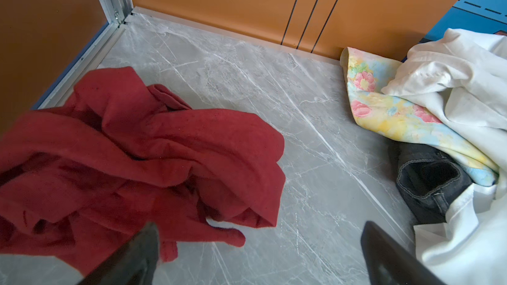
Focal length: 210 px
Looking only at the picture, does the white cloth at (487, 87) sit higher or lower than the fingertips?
higher

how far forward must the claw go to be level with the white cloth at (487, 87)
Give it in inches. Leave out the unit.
7.2

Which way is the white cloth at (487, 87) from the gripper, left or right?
right

